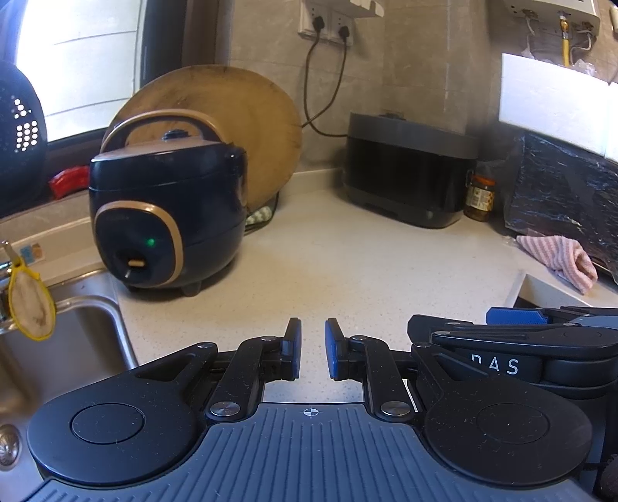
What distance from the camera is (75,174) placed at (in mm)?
401

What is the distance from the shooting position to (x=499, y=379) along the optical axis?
0.209 feet

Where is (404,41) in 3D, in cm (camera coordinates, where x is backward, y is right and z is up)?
(-71.9, 30.8, 70.2)

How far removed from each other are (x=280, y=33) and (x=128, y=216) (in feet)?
1.93

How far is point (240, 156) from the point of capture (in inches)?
12.62

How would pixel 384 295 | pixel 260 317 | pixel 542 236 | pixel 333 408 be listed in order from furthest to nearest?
pixel 542 236
pixel 384 295
pixel 260 317
pixel 333 408

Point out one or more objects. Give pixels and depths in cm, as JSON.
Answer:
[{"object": "orange lid", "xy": [484, 181], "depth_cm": 65.5}, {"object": "steel sink", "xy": [77, 329], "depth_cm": 32.9}, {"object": "black cooker", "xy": [409, 174], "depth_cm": 57.4}, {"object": "pink striped cloth", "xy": [556, 258], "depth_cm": 44.6}, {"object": "dark blue rice cooker", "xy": [166, 216], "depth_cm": 26.0}, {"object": "round wooden chopping board", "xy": [239, 127], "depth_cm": 50.1}]

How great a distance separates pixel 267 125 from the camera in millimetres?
527

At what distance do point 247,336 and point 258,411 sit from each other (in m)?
0.25

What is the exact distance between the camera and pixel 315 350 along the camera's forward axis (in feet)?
0.94

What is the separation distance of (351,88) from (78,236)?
0.81 metres

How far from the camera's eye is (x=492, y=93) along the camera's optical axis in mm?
739

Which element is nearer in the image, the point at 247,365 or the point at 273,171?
the point at 247,365

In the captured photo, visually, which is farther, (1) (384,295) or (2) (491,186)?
(2) (491,186)

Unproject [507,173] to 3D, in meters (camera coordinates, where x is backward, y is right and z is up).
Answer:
(-0.586, 0.498, 0.207)

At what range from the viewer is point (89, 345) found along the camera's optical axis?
1.086 feet

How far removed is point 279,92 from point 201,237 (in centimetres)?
39.7

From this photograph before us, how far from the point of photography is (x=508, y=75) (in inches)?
17.01
